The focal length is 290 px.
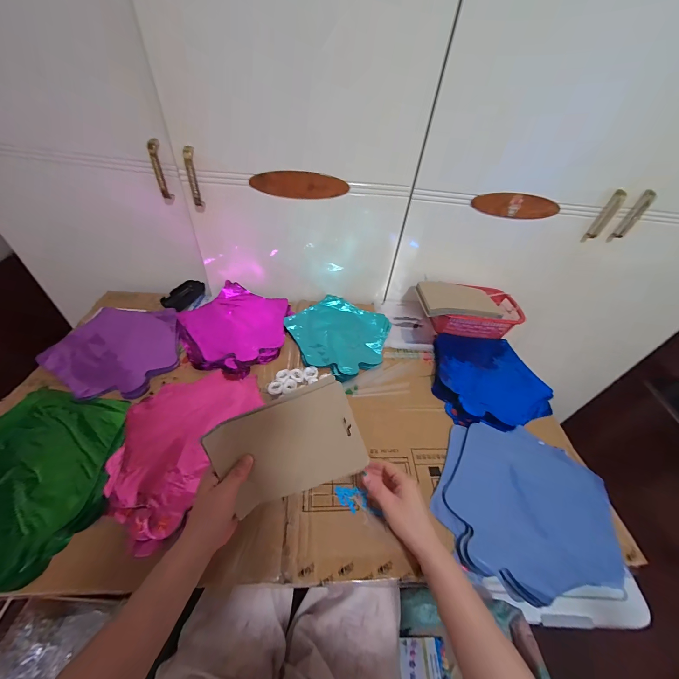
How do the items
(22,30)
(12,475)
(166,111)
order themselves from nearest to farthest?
1. (12,475)
2. (166,111)
3. (22,30)

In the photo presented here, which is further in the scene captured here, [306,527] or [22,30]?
[22,30]

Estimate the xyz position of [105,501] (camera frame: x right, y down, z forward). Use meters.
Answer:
(-0.315, 0.218, 0.393)

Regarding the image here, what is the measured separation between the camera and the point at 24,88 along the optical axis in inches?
27.32

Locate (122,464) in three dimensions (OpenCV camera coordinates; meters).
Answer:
(-0.314, 0.182, 0.423)

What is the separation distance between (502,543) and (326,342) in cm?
44.5

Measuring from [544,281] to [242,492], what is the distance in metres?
0.839

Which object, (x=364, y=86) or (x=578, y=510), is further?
(x=364, y=86)

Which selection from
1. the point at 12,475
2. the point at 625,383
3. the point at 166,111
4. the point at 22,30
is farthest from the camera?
the point at 625,383

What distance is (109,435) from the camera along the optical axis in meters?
0.448

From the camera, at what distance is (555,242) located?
26.56 inches

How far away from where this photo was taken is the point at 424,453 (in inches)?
19.48

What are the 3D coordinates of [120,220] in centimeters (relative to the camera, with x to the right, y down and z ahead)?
(-71.9, -39.0, 95.5)

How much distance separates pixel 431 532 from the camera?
0.362 meters

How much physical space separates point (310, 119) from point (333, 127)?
48mm

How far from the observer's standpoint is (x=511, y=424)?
0.538 meters

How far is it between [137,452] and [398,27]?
0.841m

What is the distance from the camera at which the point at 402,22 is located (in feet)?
1.700

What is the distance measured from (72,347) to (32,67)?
2.389 ft

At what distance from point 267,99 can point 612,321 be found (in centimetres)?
129.3

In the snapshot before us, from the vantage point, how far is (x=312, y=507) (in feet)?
1.392

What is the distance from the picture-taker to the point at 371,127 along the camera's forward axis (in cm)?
60.9

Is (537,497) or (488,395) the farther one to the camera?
(488,395)
